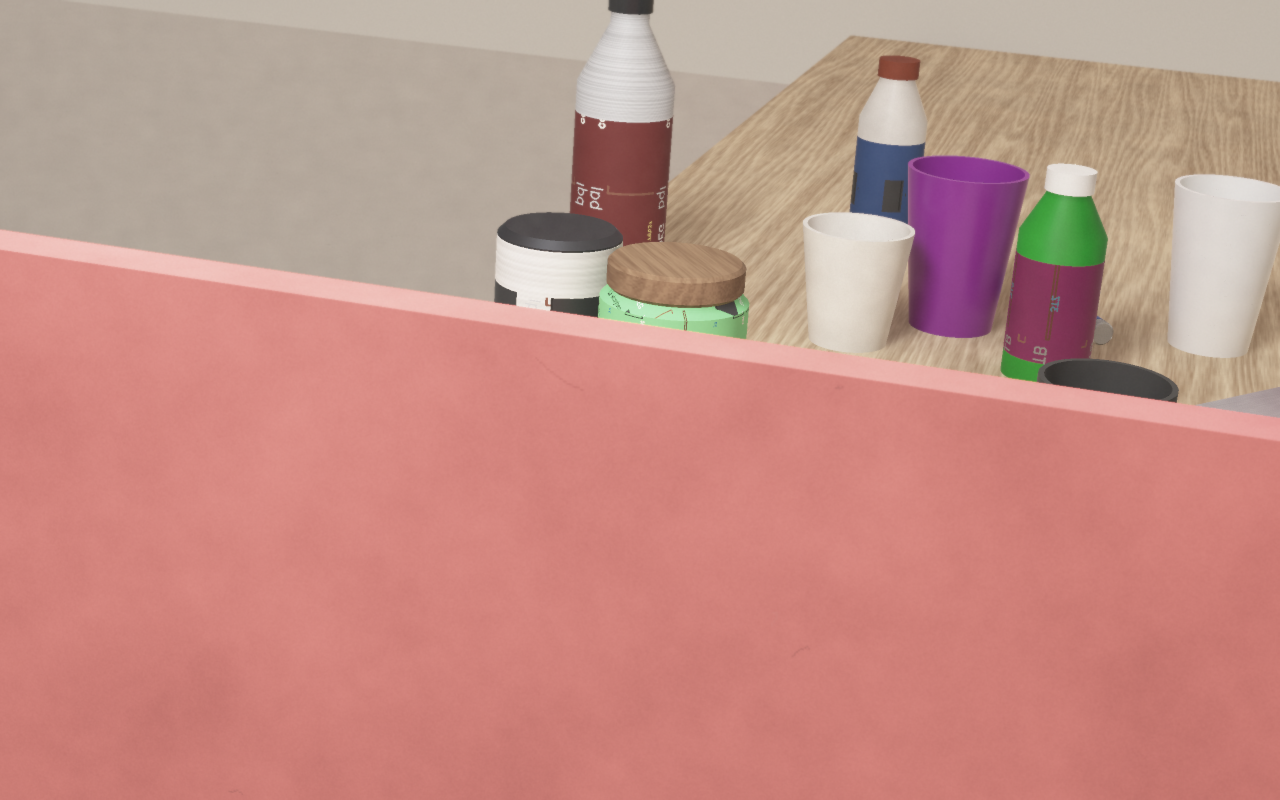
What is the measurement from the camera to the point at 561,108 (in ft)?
16.924

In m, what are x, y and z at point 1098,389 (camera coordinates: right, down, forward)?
(0.235, -0.005, 1.024)

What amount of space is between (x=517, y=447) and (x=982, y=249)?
28.98 inches

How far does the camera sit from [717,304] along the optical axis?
0.970 m

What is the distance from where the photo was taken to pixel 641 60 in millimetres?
1312

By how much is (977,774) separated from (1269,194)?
2.694 feet

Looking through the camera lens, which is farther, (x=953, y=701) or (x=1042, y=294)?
(x=1042, y=294)

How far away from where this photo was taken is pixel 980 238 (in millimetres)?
1286

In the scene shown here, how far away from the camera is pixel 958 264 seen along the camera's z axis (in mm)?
1293

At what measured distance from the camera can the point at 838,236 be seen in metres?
1.302

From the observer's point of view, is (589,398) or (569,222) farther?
(569,222)

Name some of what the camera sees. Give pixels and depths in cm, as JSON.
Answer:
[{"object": "cup", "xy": [960, 241], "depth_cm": 128.6}]

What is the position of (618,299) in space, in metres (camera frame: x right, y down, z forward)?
(-0.010, -0.049, 0.977)

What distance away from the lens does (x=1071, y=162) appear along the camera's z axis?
1.852m

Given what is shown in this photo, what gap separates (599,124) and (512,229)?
30.4 centimetres

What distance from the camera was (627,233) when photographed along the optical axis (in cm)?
134.1

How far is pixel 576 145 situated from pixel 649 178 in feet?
0.179
